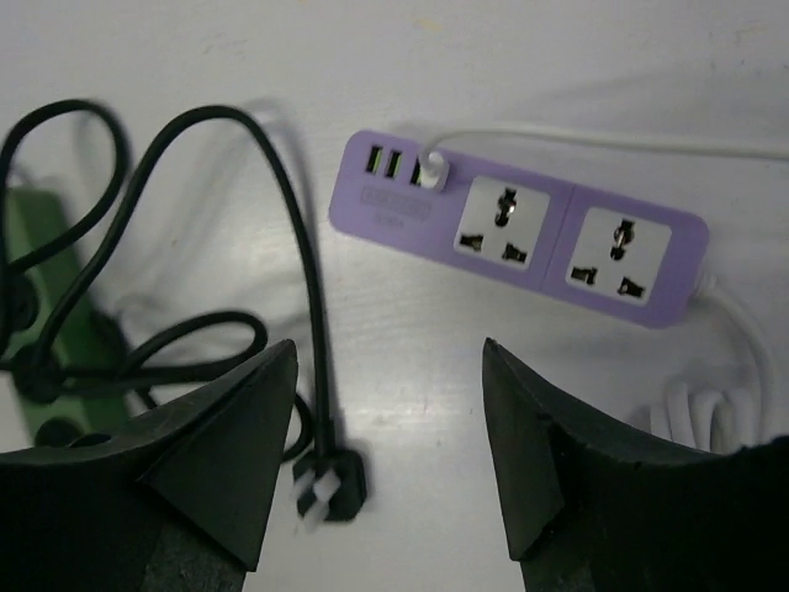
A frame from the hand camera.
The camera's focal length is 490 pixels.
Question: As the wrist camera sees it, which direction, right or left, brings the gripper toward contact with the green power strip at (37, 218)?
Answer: Left.

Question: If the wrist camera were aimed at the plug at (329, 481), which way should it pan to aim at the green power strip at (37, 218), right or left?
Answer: Left.

